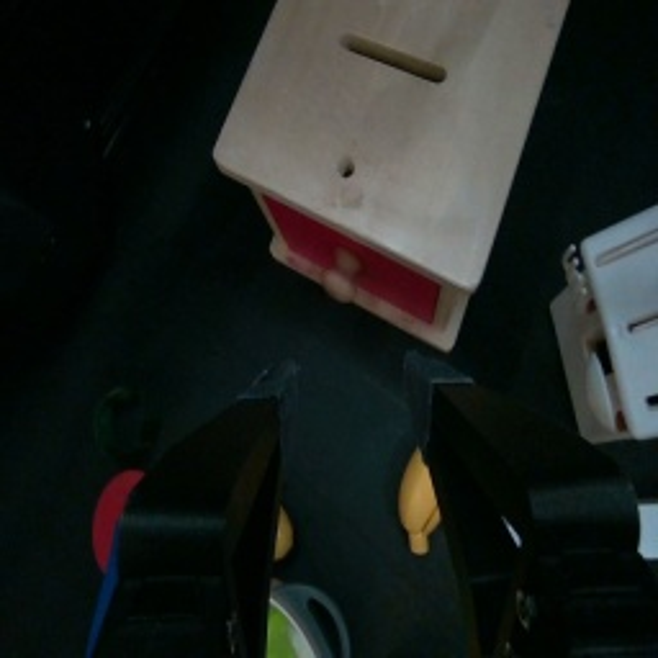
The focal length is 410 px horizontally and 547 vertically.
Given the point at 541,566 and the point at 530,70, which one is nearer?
the point at 541,566

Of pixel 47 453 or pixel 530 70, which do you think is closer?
pixel 530 70

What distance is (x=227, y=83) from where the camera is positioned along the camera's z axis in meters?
0.41

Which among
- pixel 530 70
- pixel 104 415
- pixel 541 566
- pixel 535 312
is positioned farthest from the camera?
pixel 104 415

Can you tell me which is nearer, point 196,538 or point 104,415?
point 196,538

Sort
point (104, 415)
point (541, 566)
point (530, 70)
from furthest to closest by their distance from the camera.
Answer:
point (104, 415)
point (530, 70)
point (541, 566)

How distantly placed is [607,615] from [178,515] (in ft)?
0.24

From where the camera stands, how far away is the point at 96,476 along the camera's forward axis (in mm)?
349

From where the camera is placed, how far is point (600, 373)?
0.614 feet

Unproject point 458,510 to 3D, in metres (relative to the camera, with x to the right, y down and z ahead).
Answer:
(0.036, 0.037, 0.110)

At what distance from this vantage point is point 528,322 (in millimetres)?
295

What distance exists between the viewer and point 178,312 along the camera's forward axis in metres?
0.37

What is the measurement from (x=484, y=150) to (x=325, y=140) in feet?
0.28

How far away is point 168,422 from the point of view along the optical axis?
13.55 inches

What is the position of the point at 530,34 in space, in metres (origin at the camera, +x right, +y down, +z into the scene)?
(0.107, -0.118, 0.212)

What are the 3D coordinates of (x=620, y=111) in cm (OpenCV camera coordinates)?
(22.8, -12.8, 31.1)

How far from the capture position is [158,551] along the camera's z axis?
0.230 ft

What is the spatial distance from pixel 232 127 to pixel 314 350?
5.64 inches

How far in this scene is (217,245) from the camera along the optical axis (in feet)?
1.22

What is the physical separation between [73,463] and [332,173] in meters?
0.31

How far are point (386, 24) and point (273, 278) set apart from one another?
0.18 m

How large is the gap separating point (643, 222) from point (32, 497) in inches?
18.69

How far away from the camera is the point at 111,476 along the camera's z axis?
346mm
